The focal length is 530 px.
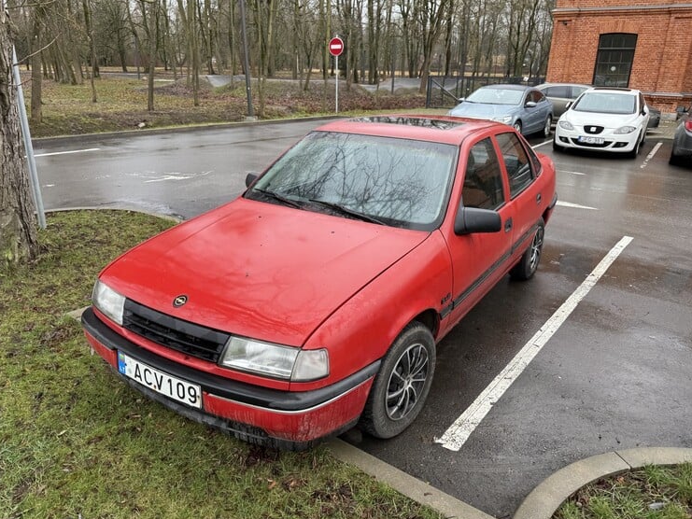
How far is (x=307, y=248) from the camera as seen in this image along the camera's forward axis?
304cm

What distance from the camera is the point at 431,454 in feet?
9.63

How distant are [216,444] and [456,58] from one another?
231 feet

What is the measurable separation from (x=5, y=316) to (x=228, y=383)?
2628 mm

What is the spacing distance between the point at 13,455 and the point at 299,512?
59.5 inches

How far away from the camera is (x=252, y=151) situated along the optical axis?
44.0ft

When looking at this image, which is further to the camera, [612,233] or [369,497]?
[612,233]

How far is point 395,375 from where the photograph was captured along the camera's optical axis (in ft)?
9.48

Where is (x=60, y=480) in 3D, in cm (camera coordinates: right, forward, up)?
(-139, 259, -107)

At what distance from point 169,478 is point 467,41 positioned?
5670 cm

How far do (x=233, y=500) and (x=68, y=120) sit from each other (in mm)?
15999

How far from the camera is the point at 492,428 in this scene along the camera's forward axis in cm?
316

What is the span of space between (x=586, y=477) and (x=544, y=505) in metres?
0.34

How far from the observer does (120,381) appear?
3.13 meters

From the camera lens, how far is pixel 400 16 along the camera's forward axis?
44809 mm

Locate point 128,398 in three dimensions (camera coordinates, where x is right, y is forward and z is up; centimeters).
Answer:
(-131, 321, -84)

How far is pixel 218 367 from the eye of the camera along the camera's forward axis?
2466 mm

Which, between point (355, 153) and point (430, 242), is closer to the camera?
point (430, 242)

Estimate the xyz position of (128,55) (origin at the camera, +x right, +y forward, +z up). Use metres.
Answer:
(-25.67, 63.34, 24.07)

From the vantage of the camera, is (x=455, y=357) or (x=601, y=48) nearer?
(x=455, y=357)

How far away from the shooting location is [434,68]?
66294mm

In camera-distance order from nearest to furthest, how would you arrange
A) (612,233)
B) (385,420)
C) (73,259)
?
1. (385,420)
2. (73,259)
3. (612,233)

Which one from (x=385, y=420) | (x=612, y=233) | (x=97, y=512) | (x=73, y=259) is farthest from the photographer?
(x=612, y=233)
